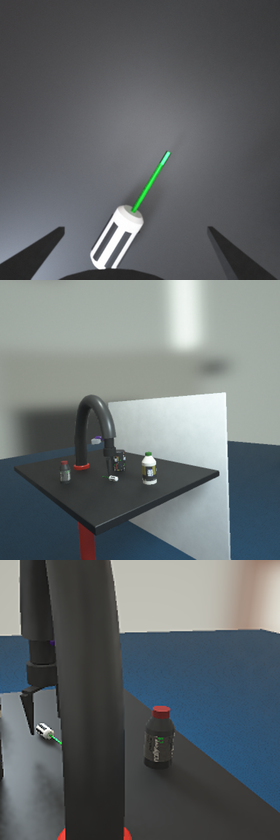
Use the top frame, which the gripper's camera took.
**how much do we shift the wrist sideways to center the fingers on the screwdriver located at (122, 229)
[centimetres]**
1 to the left

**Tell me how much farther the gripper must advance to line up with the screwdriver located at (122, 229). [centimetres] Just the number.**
1

